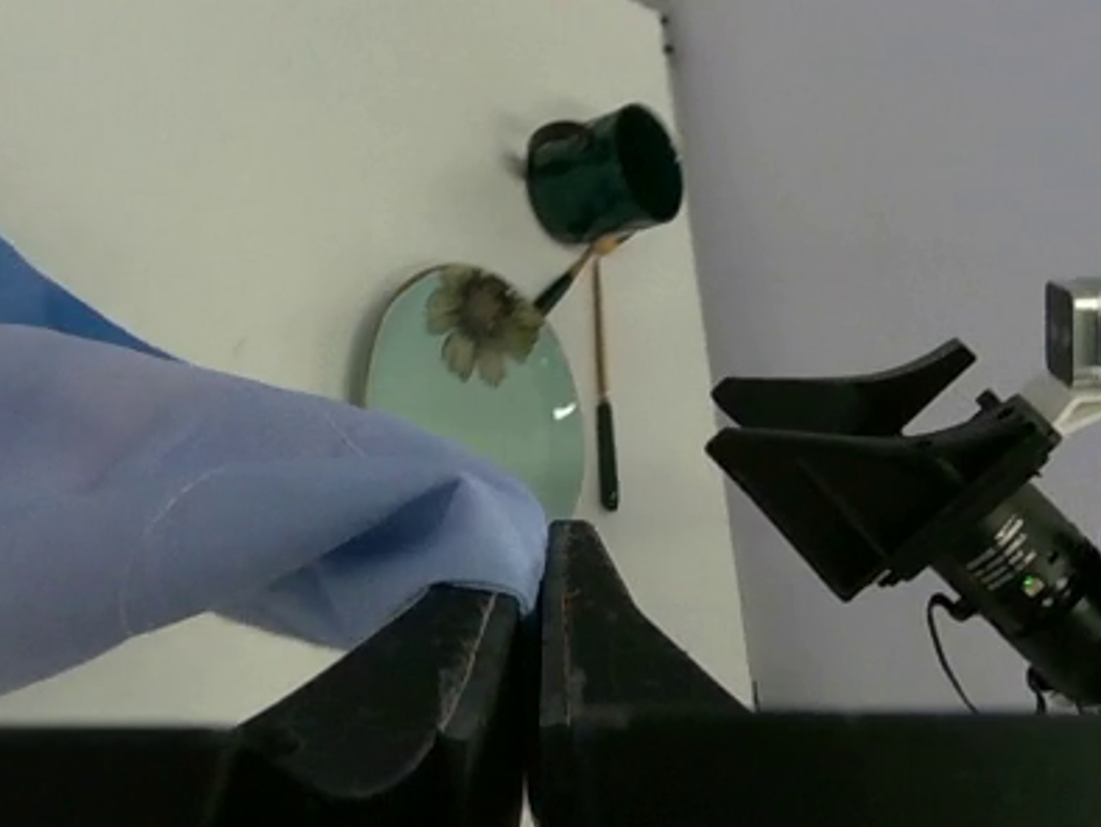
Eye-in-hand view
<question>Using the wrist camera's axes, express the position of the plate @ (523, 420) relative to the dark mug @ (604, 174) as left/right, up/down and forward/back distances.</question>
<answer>5.5 cm to the left; 16.9 cm down; 1.0 cm back</answer>
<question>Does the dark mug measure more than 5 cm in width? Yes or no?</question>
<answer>yes</answer>
